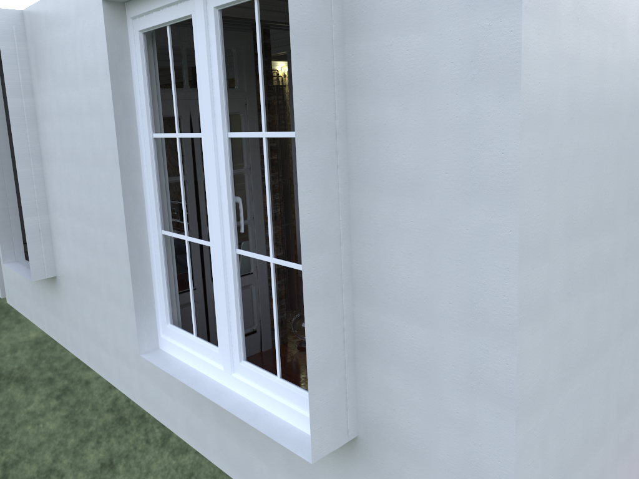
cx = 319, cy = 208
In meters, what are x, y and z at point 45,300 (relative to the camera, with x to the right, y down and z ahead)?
(-2.68, 0.90, 5.40)

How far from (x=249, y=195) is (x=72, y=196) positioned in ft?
4.59

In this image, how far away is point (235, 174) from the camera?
4499 millimetres

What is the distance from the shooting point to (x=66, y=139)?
433cm

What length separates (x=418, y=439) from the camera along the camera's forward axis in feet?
6.83

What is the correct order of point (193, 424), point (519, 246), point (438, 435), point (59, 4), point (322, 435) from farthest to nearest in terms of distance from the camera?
point (59, 4) > point (193, 424) > point (322, 435) > point (438, 435) > point (519, 246)

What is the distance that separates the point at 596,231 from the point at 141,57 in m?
2.38

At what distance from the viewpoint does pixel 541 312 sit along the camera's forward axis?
182 cm

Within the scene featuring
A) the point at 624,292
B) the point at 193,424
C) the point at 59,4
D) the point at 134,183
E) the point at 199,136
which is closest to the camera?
the point at 624,292

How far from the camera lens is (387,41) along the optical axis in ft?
6.28

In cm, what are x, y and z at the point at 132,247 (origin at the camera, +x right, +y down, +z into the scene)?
(-106, 22, 315)

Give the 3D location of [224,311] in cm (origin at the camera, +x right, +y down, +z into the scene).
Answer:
(-46, 50, 271)

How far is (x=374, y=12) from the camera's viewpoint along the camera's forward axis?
194cm

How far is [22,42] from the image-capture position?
4.66 meters

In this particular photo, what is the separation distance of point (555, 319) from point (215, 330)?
315cm

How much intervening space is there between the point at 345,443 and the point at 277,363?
46 cm

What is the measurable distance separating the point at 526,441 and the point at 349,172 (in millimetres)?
1122

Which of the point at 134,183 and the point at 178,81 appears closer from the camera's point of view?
the point at 134,183

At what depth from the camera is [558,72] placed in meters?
1.75

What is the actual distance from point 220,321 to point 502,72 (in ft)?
5.92

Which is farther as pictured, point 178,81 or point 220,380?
point 178,81

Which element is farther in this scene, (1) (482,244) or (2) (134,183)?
(2) (134,183)

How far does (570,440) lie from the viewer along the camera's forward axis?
2103 millimetres
